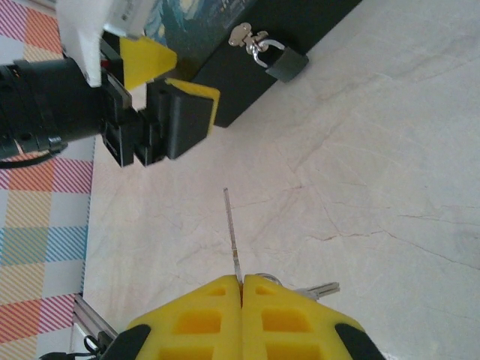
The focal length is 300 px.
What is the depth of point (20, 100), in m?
0.18
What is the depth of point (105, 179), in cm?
66.9
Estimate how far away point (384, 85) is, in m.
0.23
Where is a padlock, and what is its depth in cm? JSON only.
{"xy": [290, 64], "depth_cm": 26.7}
